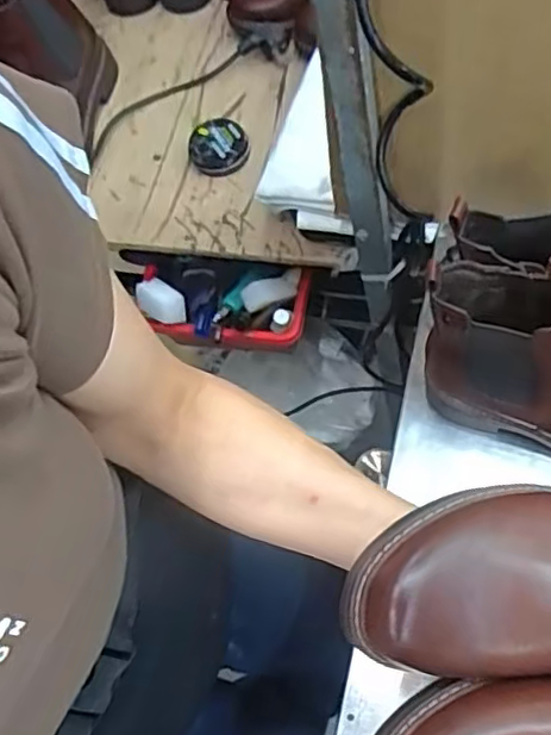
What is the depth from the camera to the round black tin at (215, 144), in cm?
86.3
